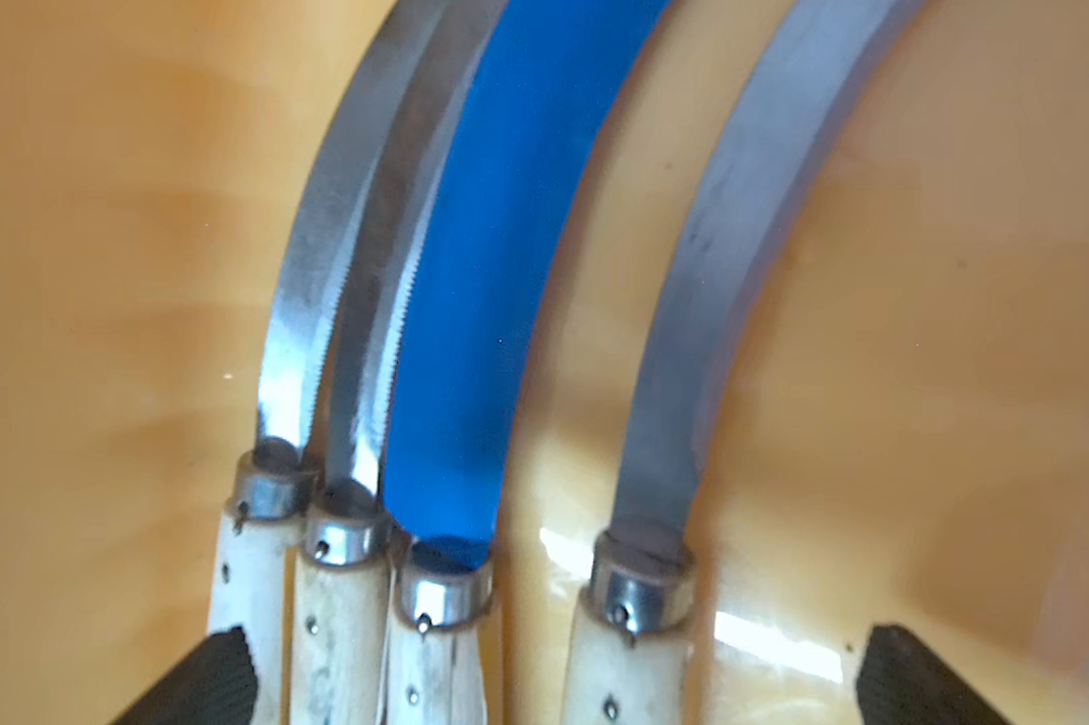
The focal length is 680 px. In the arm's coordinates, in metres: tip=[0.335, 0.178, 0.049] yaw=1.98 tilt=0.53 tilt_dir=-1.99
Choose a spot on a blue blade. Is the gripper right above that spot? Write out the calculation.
Blue blade: at (539, 93)
Where the gripper would land: (602, 616)
Offset right in the picture ≈ -0.015 m
Offset up in the picture ≈ 0.078 m
Picture right, in the arm's axes = (cos(yaw), sin(yaw)) = (cos(1.98), sin(1.98)) = (-0.398, 0.917)
Picture up, in the arm's axes = (-sin(yaw), cos(yaw)) = (-0.917, -0.398)
Move = offset right × picture right + offset up × picture up = -0.015 × (-0.398, 0.917) + 0.078 × (-0.917, -0.398) = (-0.066, -0.045) m
Target = tip + move = (0.335, 0.178) + (-0.066, -0.045) = (0.269, 0.133) m
Distance to move = √((-0.066)² + (-0.045)²) = 0.080 m
Lined up (within 0.02 m)? 0.080 ≥ 0.02, so no
